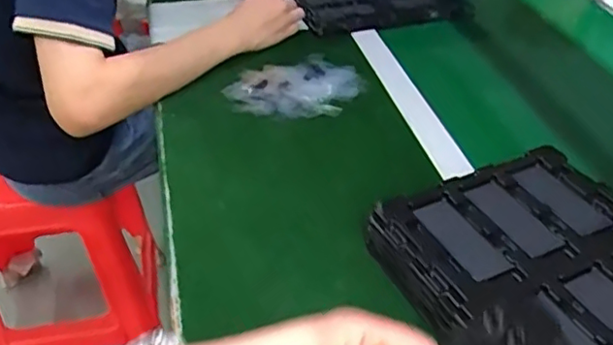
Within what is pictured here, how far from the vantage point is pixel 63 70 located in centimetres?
73.1

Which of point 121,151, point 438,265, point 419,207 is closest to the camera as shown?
point 438,265

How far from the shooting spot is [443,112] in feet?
3.57

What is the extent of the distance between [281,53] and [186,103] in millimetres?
175

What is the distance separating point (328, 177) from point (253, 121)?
0.15 metres

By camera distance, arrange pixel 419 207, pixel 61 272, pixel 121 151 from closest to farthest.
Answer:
pixel 419 207, pixel 121 151, pixel 61 272

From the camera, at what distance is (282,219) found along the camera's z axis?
0.61 m

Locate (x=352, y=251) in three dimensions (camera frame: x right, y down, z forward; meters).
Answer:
(0.047, 0.080, 0.633)

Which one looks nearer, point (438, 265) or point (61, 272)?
point (438, 265)

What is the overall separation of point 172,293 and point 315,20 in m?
0.56

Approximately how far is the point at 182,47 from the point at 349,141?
0.27 metres

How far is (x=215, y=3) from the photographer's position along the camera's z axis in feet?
3.41

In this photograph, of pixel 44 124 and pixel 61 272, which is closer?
pixel 44 124

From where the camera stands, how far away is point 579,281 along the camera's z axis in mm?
498

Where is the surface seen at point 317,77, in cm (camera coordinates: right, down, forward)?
(1.5, -12.9, 84.0)

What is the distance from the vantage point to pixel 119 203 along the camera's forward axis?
4.676 ft

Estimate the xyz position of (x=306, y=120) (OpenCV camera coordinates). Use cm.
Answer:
(-0.1, -6.4, 77.0)

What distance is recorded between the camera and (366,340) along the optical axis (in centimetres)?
33.3

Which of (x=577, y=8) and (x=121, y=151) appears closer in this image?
(x=121, y=151)

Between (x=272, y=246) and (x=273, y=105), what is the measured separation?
0.795ft

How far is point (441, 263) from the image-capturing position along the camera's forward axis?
51.4 centimetres

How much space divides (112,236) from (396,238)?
1098 mm

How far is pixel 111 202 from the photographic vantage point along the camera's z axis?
141.2 cm
